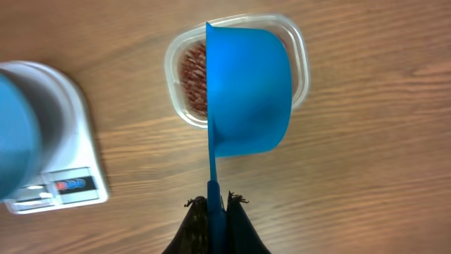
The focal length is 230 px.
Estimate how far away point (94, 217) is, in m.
0.37
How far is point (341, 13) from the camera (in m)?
0.31
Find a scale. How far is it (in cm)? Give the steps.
Pixel: (68, 185)
Edges: (52, 68), (56, 209)
Span in the image = √((56 - 52)² + (209 - 68)²) = 141 px
Actual span ≈ 21.4 cm
Depth = focal length · actual span / span in the image = 230 · 21.4 / 141 = 34.9 cm
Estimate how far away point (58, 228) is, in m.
0.37
